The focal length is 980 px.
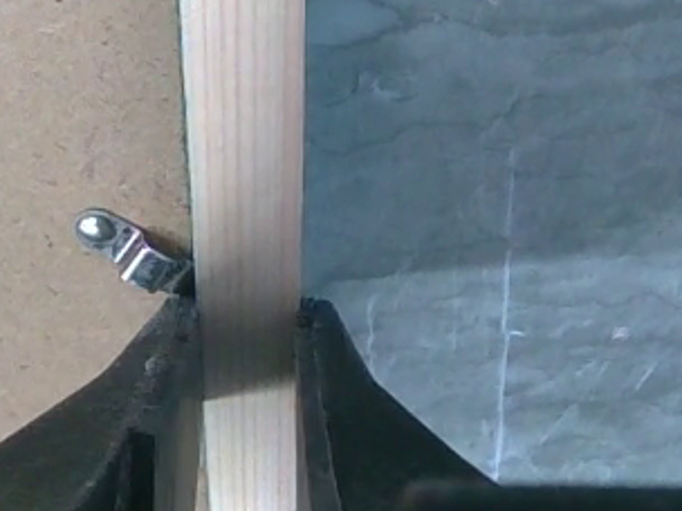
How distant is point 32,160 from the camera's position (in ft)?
0.45

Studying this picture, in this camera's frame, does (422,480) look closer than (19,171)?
Yes

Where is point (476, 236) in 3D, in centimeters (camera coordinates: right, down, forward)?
(2.1, -0.3, 15.7)

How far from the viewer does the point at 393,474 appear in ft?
0.27

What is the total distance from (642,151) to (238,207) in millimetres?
63

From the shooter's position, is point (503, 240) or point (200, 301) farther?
point (503, 240)

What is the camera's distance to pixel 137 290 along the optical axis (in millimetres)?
153

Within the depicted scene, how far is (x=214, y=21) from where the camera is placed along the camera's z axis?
0.378 feet

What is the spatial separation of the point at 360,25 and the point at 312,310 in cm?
4.0

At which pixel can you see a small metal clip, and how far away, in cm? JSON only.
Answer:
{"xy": [128, 245], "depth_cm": 14.6}

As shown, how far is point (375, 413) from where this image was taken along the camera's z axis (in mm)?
97

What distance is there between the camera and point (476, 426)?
0.18 meters

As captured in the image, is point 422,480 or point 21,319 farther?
point 21,319

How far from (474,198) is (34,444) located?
0.280ft

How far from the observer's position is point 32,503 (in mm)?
71

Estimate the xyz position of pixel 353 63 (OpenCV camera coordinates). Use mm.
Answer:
(2, -27, 138)

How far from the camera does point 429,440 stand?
91 millimetres

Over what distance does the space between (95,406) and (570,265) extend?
0.09m
